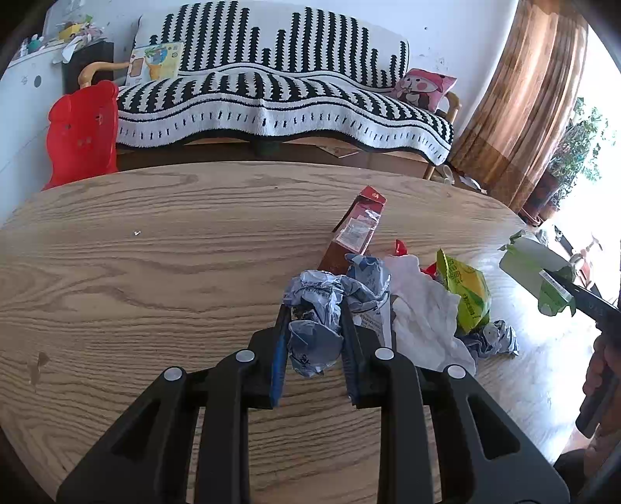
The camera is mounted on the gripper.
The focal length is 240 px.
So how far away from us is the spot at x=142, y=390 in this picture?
11.0cm
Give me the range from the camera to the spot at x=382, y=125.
79.2cm
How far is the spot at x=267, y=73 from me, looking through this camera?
83.8cm
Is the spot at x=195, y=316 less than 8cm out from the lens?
no
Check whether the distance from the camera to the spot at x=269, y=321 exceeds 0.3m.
no
